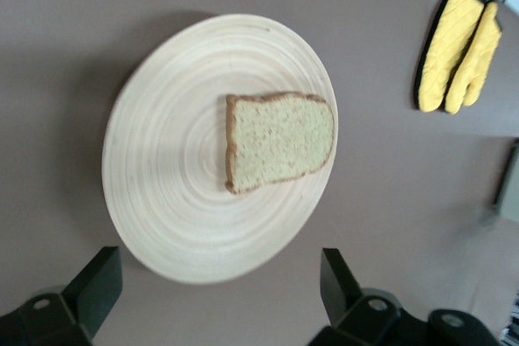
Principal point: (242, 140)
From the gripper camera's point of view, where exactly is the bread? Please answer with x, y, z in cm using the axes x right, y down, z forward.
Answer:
(4.5, -0.7, 41.0)
